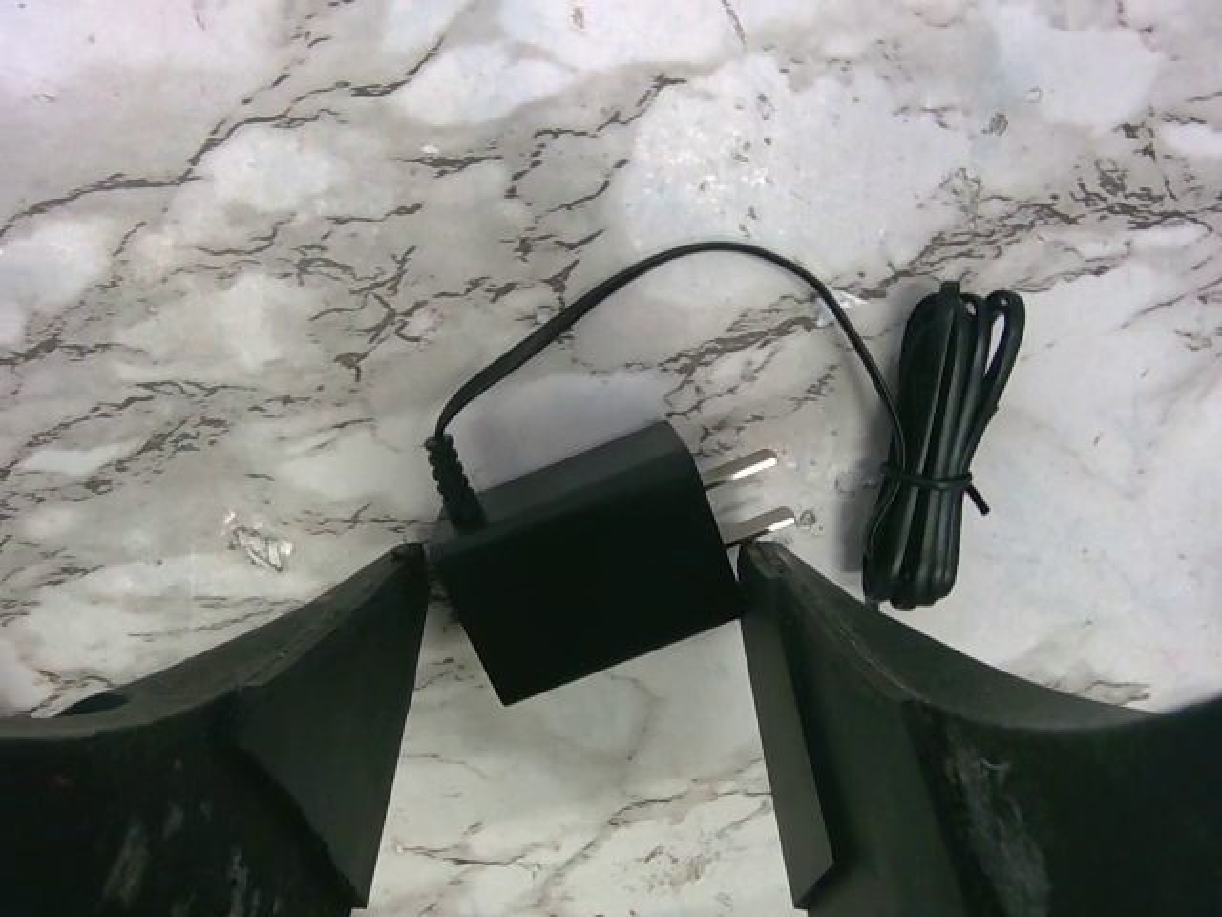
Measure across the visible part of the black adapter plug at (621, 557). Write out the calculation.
Actual size: about 4.0 cm
Opposite edges: (580, 453), (658, 648)
Size in the image = sqrt((658 - 580)^2 + (648 - 453)^2) = 210 px
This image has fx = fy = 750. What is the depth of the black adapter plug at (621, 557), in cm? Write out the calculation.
Distance from the camera = focal length * actual size / size in the image = 750 * 4.0 / 210 = 14.3 cm
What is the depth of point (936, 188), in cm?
14.4
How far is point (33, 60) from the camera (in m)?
0.122
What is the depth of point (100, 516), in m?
0.144
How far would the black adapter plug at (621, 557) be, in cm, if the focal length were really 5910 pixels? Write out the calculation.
Distance from the camera = focal length * actual size / size in the image = 5910 * 4.0 / 210 = 112.6 cm
